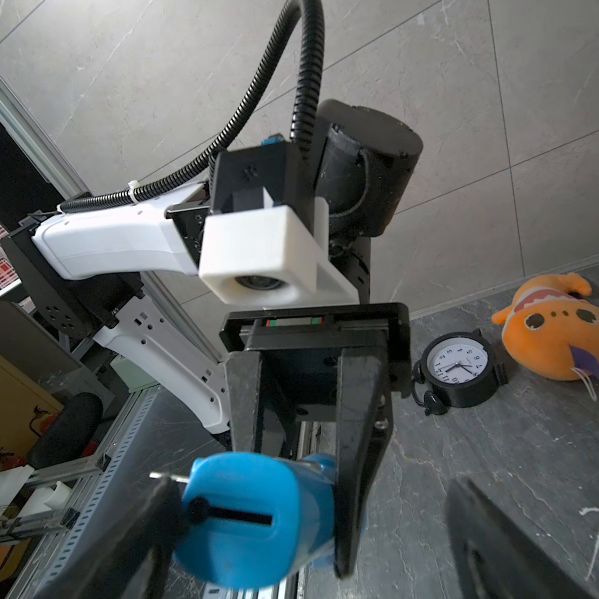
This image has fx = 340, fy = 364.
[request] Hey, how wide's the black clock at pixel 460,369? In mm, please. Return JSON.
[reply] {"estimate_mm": 100}
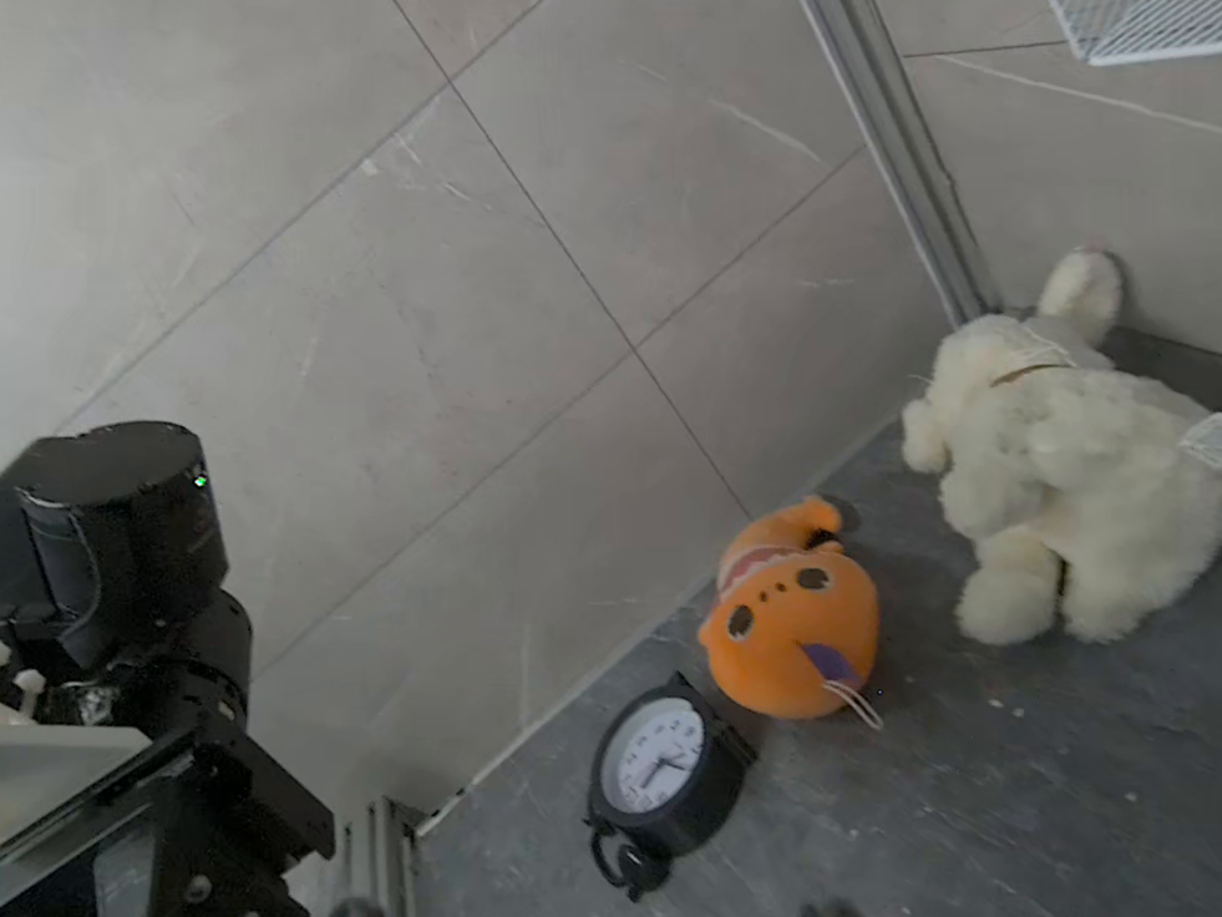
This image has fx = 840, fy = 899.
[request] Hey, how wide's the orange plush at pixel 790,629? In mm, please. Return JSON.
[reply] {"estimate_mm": 104}
